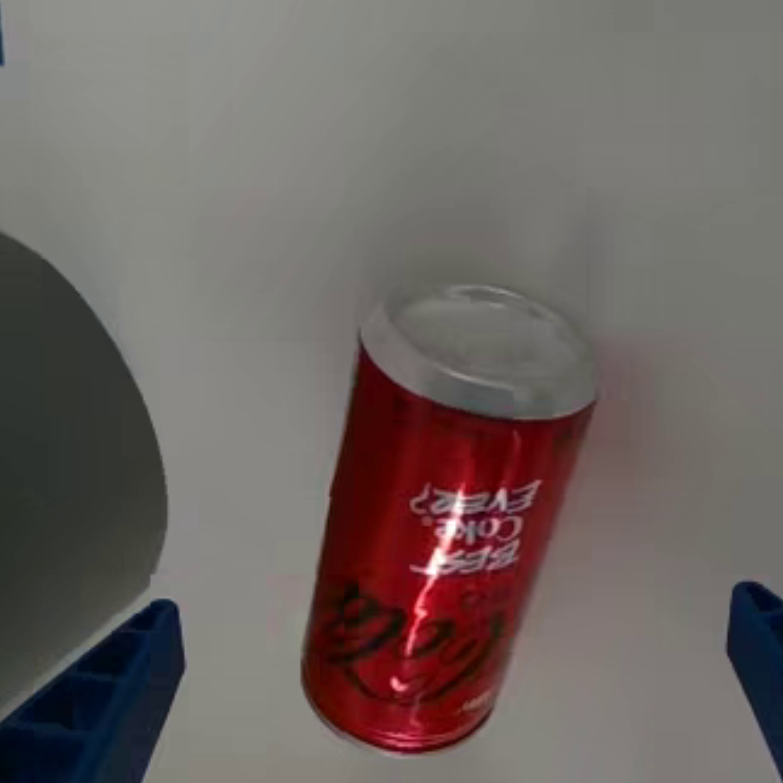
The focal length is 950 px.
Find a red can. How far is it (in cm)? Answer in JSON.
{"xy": [459, 452], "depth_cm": 18.6}
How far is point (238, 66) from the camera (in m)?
0.251
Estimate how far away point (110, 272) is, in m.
0.303
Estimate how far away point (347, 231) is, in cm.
24.9
